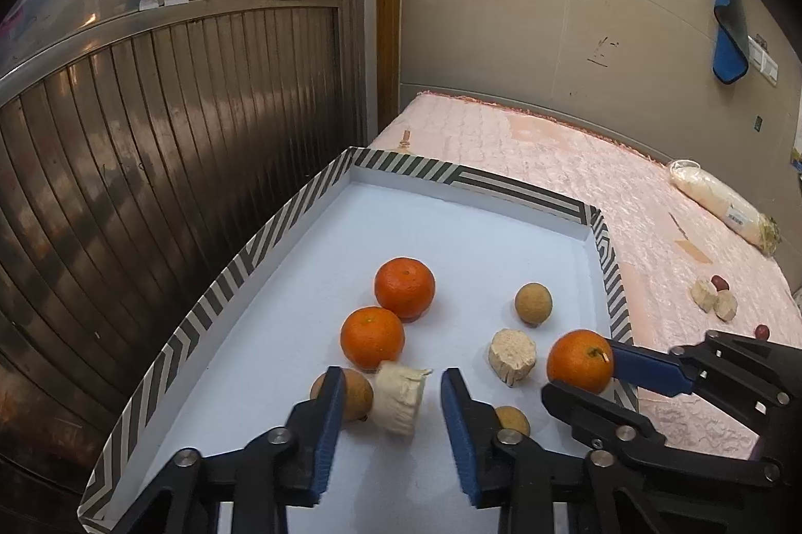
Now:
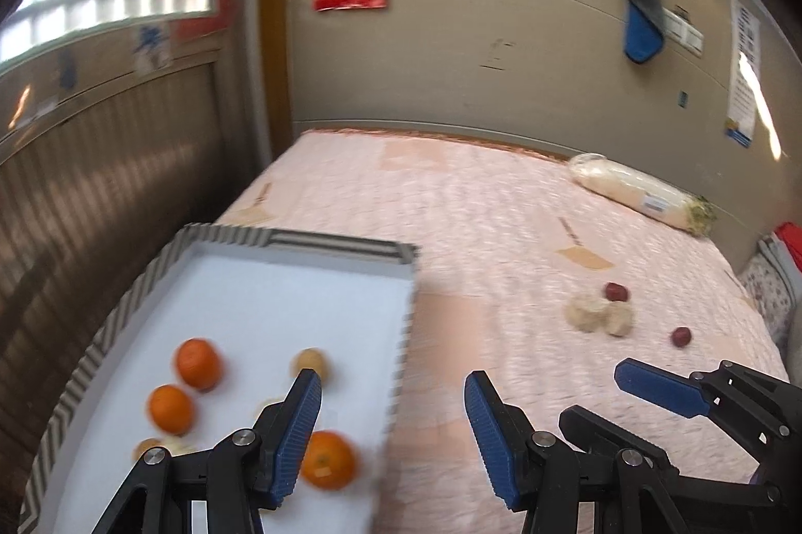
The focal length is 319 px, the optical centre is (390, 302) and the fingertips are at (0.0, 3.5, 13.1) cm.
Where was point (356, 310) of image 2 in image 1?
[546, 258]
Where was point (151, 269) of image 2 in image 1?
[314, 183]
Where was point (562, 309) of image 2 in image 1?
[687, 289]
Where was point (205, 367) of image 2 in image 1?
[422, 290]
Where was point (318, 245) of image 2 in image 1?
[506, 191]
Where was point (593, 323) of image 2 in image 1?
[710, 305]
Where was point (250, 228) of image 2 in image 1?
[434, 161]
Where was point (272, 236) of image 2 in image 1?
[458, 173]
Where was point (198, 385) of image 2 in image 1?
[404, 311]
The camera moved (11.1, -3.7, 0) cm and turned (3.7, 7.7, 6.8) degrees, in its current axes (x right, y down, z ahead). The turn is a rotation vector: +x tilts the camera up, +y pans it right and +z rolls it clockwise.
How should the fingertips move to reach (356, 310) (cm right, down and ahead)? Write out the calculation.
Same point in image 1: (546, 258)
Lens distortion: too large to triangulate
Depth by eye ≈ 23.9 cm
Right of the camera = (x - centre x) × depth / focal length = (356 - 390) × 23.9 / 319 = -2.5 cm
Down from the camera = (y - centre y) × depth / focal length = (310 - 302) × 23.9 / 319 = 0.6 cm
Offset = (right, down, depth) - fingertips = (-2.5, 0.6, 23.9) - (0.0, 3.5, 13.1) = (-2.5, -2.9, 10.8) cm
Between the fingers? no
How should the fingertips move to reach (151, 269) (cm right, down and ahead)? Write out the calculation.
Same point in image 1: (314, 183)
Lens distortion: too large to triangulate
Depth by eye ≈ 21.6 cm
Right of the camera ≈ -20.6 cm
Down from the camera ≈ -2.8 cm
Offset = (right, down, depth) - fingertips = (-20.6, -2.8, 21.6) - (0.0, 3.5, 13.1) = (-20.6, -6.3, 8.5) cm
Between the fingers? no
